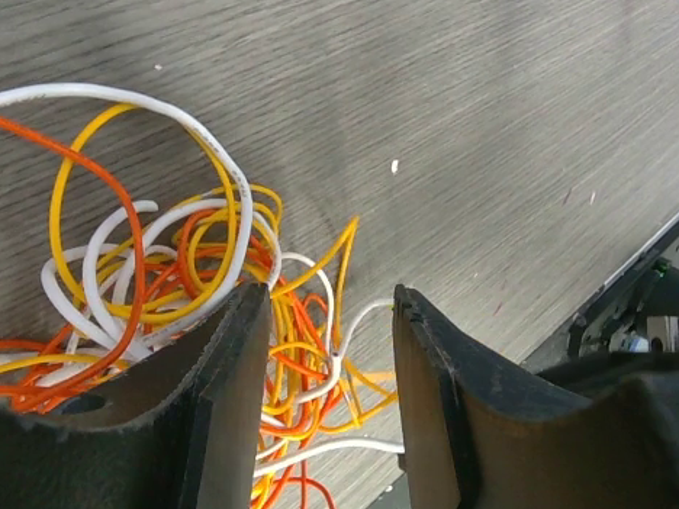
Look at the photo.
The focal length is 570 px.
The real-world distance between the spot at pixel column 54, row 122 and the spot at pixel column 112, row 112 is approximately 0.012 m.
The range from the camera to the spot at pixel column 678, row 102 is 0.366 m.
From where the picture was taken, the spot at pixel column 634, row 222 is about 0.403 m away.
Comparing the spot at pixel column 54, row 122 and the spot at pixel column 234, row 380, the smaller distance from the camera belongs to the spot at pixel column 234, row 380.
